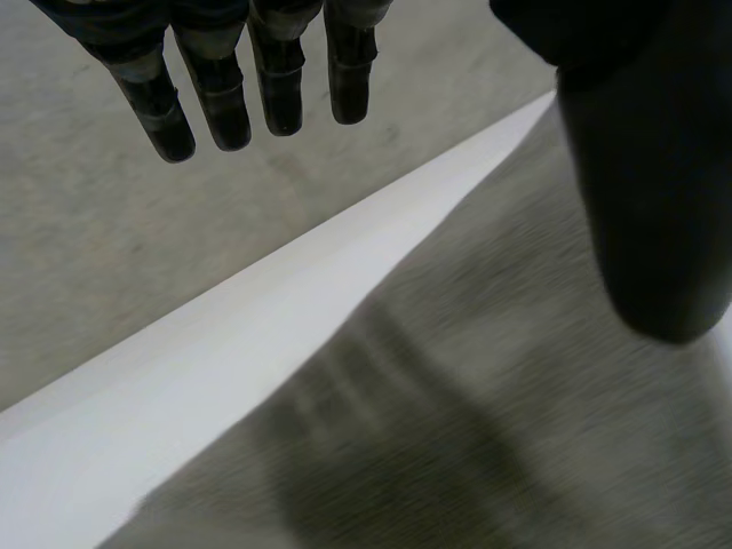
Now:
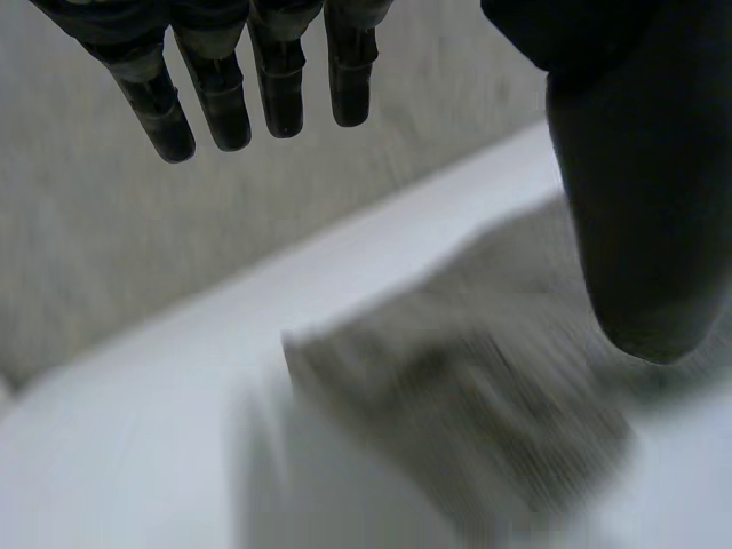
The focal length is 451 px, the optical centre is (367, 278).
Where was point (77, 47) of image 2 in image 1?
[9, 200]
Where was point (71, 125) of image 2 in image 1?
[2, 270]
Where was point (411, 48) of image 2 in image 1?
[346, 170]
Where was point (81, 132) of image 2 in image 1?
[13, 276]
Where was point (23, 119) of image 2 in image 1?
out of view
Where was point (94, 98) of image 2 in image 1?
[26, 244]
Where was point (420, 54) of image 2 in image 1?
[356, 174]
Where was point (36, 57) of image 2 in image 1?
out of view
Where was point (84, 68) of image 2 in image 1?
[16, 217]
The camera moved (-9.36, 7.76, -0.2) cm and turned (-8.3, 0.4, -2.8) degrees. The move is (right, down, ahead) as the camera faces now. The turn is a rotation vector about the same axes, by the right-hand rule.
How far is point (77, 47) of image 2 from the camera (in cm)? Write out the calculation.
Match in image 1: (9, 200)
Lens distortion: small
With the camera's turn undone = (9, 200) rotated by (8.3, -0.4, 2.8) degrees = (-5, 111)
Shift in x = -5 − 77 = -82 px
Pixels from centre = -5 − 367 = -372 px
Depth = (focal length × move right − pixels from centre × move ahead) ÷ shift = (451 × (-9.36) − (-372) × (-0.2)) ÷ (-82) = (-4221.36 − 74.4) ÷ (-82) = -4295.76 ÷ (-82) = 52.4 cm
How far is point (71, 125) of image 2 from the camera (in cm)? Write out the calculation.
Match in image 1: (2, 270)
Lens distortion: small
With the camera's turn undone = (2, 270) rotated by (8.3, -0.4, 2.8) degrees = (-7, 185)
Shift in x = -7 − 71 = -78 px
Pixels from centre = -7 − 367 = -374 px
Depth = (focal length × move right − pixels from centre × move ahead) ÷ shift = (451 × (-9.36) − (-374) × (-0.2)) ÷ (-78) = (-4221.36 − 74.8) ÷ (-78) = -4296.16 ÷ (-78) = 55.1 cm
